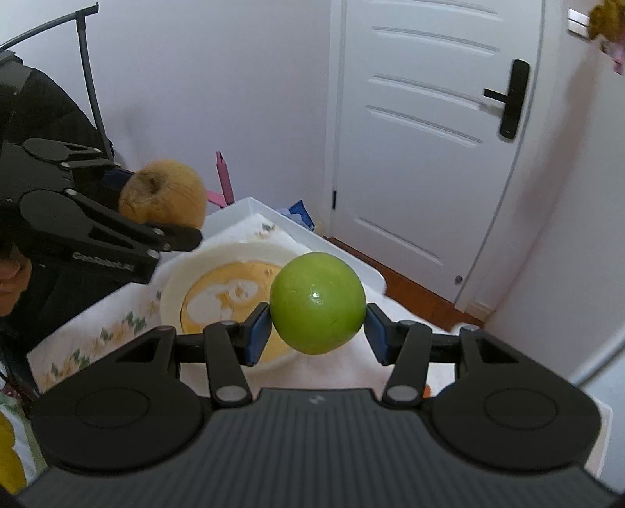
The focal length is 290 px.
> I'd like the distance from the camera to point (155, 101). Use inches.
Roughly 25.7 inches.
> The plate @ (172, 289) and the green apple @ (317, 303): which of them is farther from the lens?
The farther one is the plate.
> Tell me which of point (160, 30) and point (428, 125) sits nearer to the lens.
That would be point (160, 30).
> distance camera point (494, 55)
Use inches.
About 26.1 inches.
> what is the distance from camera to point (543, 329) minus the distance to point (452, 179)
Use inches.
Something like -22.6 inches.
